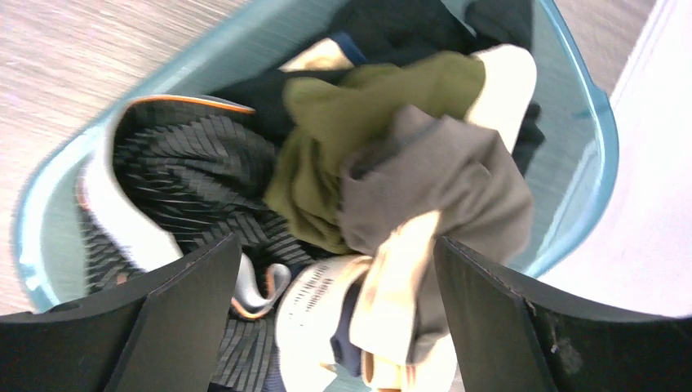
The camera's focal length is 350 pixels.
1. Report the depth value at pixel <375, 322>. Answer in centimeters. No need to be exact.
Estimated at 21 cm.
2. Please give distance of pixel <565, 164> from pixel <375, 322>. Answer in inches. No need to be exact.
About 9 in apart.
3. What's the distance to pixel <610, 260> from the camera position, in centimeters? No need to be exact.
About 34 cm from the camera.
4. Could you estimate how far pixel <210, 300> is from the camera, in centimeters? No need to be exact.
It's about 12 cm away.
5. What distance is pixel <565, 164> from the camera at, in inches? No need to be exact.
Depth: 12 in.
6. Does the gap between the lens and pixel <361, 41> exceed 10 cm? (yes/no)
yes
